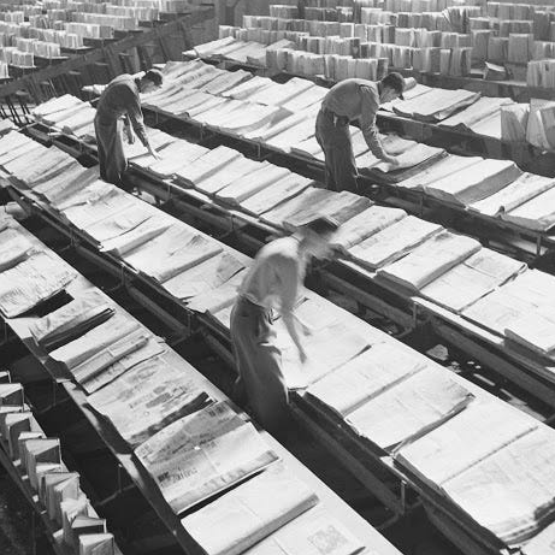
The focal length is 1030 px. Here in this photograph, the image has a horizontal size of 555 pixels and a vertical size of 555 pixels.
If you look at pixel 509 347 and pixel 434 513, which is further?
pixel 509 347

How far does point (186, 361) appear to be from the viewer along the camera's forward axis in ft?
25.4

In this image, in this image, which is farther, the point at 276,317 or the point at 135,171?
the point at 135,171

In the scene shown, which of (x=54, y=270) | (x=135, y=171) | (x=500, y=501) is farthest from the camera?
(x=135, y=171)

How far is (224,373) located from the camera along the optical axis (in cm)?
858

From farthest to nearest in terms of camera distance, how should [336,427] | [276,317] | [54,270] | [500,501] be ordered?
[54,270] > [276,317] > [336,427] > [500,501]

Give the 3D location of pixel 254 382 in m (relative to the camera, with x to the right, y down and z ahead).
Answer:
(-0.15, 0.68, 6.76)

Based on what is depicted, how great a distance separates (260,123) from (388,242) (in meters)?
4.00

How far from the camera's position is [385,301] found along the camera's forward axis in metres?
8.33

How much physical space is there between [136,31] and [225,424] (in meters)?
13.6

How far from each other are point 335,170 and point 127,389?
3.43 metres

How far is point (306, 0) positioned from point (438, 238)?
30.7 feet

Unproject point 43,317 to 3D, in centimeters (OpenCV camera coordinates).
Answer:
(-198, 34, 879)

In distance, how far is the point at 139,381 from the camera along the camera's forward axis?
7.29 metres

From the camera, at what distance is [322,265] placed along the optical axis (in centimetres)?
897

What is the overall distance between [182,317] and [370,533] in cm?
386

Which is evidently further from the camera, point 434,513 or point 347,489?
point 347,489

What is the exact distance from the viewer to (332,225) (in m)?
6.22

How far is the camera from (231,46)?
1564 centimetres

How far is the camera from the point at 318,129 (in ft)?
31.4

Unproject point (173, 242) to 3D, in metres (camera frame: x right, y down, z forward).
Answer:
(-0.95, -0.32, 9.48)

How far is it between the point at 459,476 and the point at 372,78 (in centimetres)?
700

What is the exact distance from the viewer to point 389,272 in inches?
307
